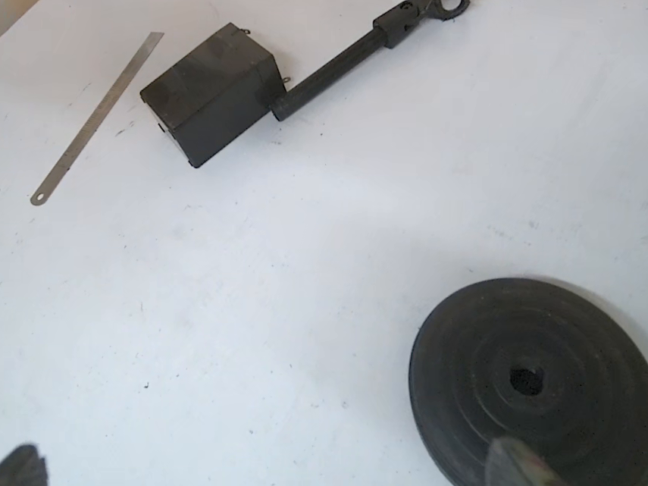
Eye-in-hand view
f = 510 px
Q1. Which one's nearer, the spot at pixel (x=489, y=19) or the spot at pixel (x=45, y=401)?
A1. The spot at pixel (x=45, y=401) is closer.

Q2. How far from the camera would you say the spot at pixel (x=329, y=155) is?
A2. That's 15.2 inches.

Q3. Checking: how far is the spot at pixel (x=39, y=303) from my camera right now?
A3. Roughly 14.7 inches.

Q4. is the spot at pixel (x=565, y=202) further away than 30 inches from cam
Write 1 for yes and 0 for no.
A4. 0

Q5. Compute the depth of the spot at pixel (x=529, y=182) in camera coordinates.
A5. I'd say 13.5 inches.

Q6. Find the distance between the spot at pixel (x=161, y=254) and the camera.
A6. Approximately 14.7 inches.

